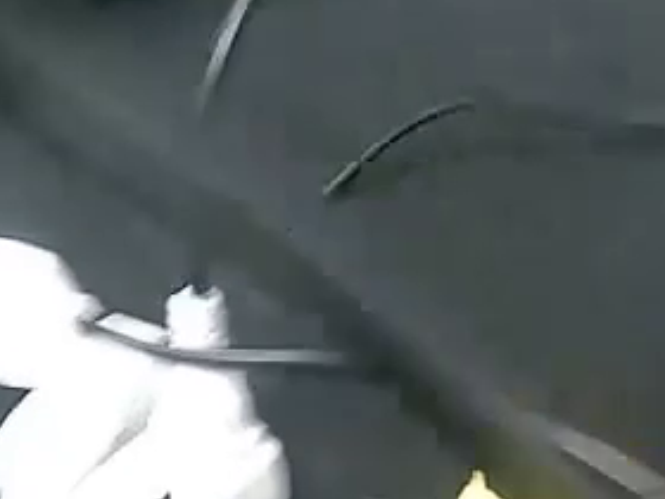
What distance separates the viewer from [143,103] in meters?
0.383

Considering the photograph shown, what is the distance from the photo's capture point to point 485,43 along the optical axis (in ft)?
1.293

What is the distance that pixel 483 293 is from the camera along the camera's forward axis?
11.92 inches

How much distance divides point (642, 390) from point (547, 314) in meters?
0.033

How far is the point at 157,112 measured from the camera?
1.238 ft

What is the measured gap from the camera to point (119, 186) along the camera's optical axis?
13.72 inches

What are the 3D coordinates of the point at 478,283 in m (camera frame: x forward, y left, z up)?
(0.305, -0.040, -0.010)

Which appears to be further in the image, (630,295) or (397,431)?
(630,295)

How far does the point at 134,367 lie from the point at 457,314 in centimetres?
9.5

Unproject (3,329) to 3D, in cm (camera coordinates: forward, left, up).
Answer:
(24.2, 7.6, -1.8)

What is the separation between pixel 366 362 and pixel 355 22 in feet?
0.551

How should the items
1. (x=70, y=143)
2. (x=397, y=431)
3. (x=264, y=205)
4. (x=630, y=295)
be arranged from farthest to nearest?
(x=70, y=143) → (x=264, y=205) → (x=630, y=295) → (x=397, y=431)

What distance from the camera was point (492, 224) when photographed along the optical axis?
323mm

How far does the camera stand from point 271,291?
308mm

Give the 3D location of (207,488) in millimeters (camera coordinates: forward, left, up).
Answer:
(236, 28, -53)

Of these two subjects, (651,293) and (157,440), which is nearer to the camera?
(157,440)

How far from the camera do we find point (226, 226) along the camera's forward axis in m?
0.330

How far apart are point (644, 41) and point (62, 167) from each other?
7.92 inches

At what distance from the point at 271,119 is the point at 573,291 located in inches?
4.82

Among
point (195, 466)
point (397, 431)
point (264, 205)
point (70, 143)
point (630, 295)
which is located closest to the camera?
point (195, 466)

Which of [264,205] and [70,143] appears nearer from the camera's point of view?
[264,205]

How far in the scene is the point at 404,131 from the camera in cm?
35.8

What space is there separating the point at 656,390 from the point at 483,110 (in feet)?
0.409
